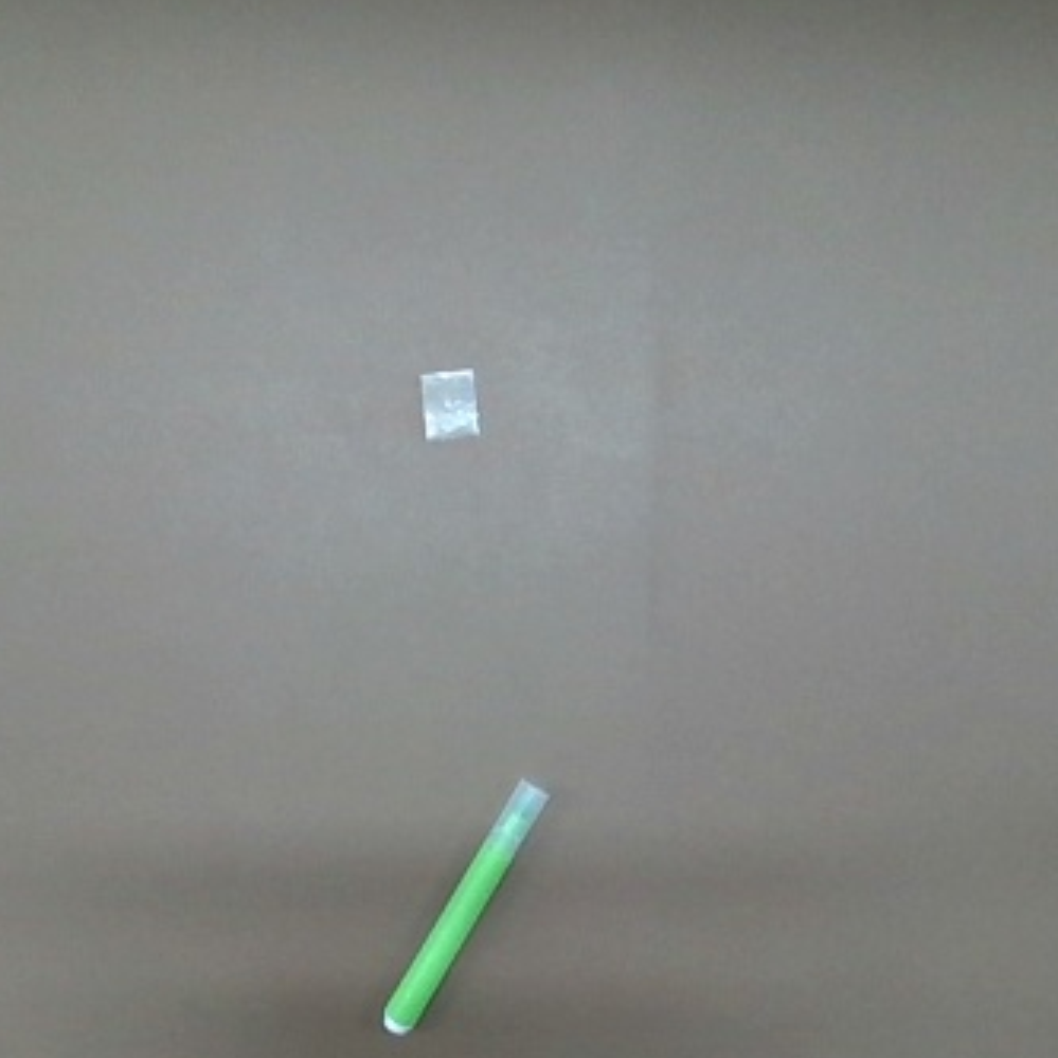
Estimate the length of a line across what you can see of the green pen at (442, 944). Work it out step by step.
Physical size ≈ 13.1 cm
Edge pixels: (390, 1033), (535, 786)
Size in pixels = √((535 − 390)² + (1033 − 786)²) = 286 px
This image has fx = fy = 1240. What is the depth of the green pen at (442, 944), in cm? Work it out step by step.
Depth = focal length × physical size / size in pixels = 1240 × 13.1 / 286 = 56.8 cm
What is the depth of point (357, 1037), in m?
0.578
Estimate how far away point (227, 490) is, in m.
0.560
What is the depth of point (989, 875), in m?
0.560
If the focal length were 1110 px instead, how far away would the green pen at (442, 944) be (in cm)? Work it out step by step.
Depth = focal length × physical size / size in pixels = 1110 × 13.1 / 286 = 50.8 cm
